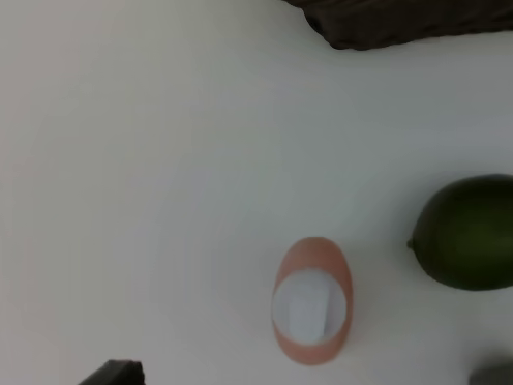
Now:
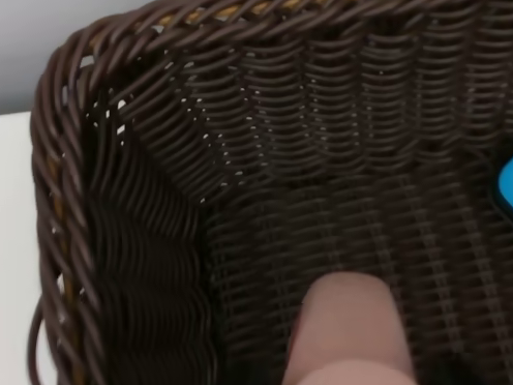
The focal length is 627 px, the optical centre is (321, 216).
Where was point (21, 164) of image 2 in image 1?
out of view
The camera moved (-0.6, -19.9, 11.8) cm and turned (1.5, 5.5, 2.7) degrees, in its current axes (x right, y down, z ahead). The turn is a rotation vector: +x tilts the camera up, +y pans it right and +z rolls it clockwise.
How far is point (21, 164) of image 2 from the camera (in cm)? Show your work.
Match in image 1: out of view, so can't triangulate
Depth ≈ 27.8 cm
